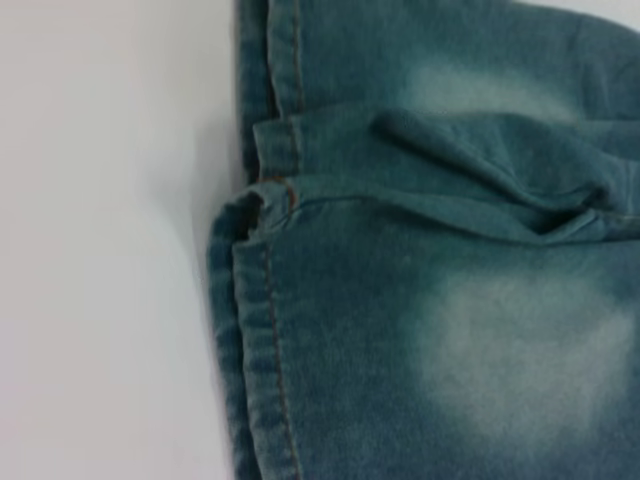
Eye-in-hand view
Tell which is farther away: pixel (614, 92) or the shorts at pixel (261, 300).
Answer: Pixel (614, 92)
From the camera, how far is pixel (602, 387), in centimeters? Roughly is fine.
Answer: 34cm
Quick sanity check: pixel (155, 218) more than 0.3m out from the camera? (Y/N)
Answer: N
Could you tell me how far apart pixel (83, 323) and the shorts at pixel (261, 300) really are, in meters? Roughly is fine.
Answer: 0.07m
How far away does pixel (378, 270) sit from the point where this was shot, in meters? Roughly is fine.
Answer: 0.28m
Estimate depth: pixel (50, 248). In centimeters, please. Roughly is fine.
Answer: 21cm
